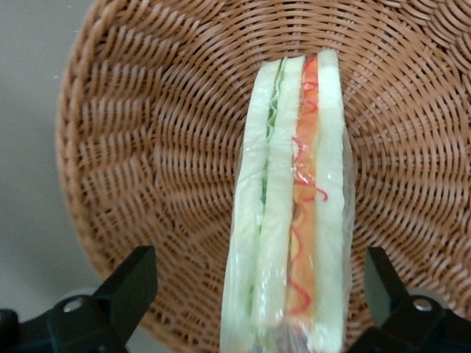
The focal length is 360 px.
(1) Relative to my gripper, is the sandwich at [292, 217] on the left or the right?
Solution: Right.
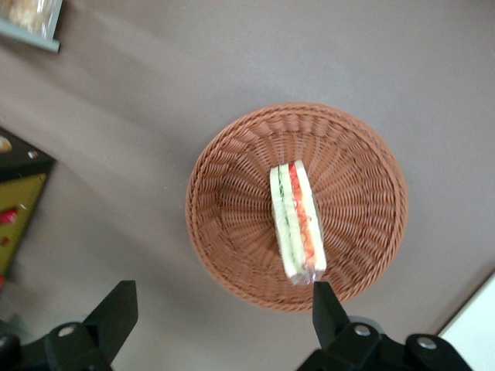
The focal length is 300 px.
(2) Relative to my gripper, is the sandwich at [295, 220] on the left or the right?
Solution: Right.
